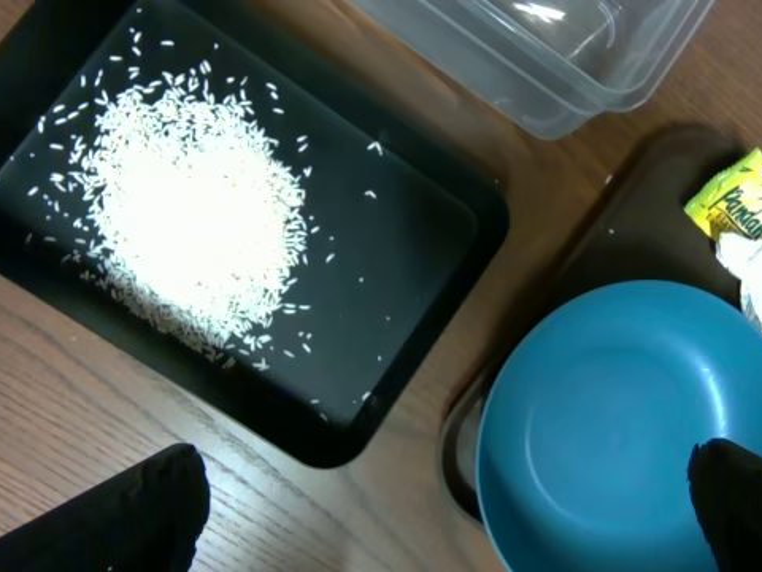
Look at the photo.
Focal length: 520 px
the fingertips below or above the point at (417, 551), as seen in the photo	above
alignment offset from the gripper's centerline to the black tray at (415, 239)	0.7 in left, 1.7 in down
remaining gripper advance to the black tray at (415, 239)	9.2 in
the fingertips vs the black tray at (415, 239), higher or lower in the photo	lower
